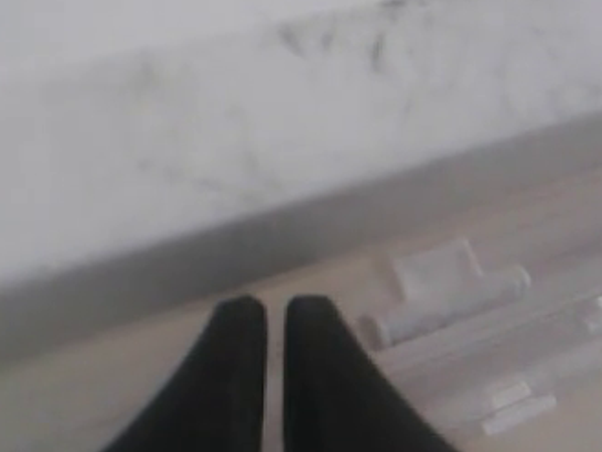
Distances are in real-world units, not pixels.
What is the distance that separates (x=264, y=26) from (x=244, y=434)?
0.121ft

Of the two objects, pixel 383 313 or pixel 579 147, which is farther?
pixel 383 313

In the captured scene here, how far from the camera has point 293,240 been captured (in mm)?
72

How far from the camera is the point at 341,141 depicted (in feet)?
0.228

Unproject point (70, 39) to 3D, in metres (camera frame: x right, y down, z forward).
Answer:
(-0.018, -0.015, 0.071)

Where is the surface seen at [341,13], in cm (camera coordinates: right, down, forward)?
(0.3, -1.8, 7.6)

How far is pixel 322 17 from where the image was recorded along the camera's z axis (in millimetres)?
75

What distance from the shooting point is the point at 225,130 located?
2.65 inches

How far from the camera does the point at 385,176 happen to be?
0.070 m

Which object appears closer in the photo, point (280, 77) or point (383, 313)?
point (280, 77)

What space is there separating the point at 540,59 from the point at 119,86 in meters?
0.037

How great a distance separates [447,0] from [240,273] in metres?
0.030

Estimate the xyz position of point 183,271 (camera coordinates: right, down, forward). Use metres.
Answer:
(-0.009, 0.003, 0.068)

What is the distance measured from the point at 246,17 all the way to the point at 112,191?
0.022m

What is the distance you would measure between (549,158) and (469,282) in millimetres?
39

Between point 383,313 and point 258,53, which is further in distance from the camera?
point 383,313

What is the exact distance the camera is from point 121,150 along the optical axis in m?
0.064

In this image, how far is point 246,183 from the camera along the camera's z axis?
6.6 centimetres

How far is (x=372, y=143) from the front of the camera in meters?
0.070

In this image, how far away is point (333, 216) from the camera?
0.072 meters

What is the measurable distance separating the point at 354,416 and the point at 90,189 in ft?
0.120
